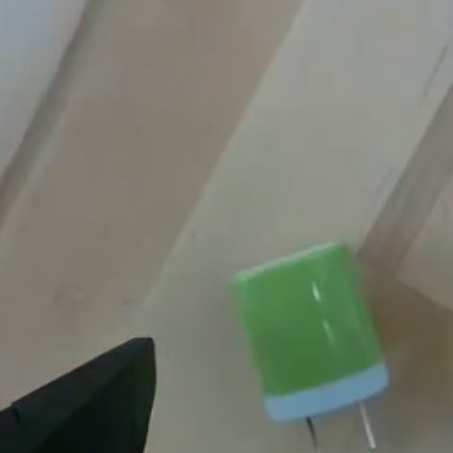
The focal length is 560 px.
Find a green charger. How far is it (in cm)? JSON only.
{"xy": [309, 333], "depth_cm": 12.2}
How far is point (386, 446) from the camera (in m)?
0.150
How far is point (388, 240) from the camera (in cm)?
14.7
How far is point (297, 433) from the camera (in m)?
0.151
